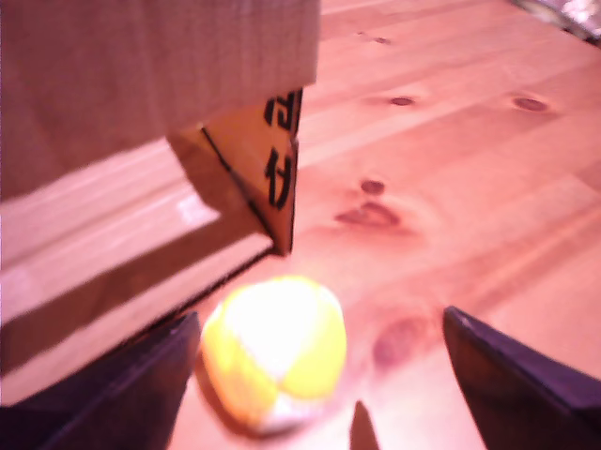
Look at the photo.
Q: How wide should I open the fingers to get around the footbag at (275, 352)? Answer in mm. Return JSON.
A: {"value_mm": 54}
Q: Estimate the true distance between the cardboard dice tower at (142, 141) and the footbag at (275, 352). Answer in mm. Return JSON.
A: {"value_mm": 81}
